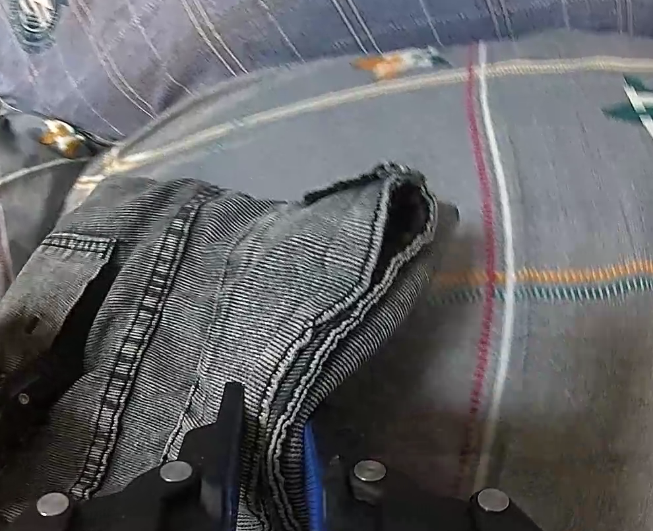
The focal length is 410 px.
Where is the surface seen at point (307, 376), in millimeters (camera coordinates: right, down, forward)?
(-5, 32, 113)

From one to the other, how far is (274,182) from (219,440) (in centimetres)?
24.2

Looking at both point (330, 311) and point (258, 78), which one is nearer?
point (330, 311)

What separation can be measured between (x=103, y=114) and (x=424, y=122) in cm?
44.9

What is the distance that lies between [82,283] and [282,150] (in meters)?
0.21

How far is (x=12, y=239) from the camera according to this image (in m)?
0.40

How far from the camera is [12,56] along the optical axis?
16.17 inches

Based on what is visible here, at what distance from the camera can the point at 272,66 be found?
437 mm

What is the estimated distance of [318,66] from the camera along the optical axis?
0.40 m

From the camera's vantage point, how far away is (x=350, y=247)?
13.4 cm

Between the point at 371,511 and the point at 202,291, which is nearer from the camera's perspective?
the point at 371,511

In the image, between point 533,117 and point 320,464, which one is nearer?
point 320,464

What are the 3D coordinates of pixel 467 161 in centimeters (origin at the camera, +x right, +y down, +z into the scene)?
(9.5, -6.8, 25.1)

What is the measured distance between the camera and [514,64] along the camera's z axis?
0.30 meters

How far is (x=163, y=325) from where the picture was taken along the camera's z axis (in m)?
0.16

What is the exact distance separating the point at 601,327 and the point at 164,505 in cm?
19.9

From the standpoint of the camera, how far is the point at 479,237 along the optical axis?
0.716ft
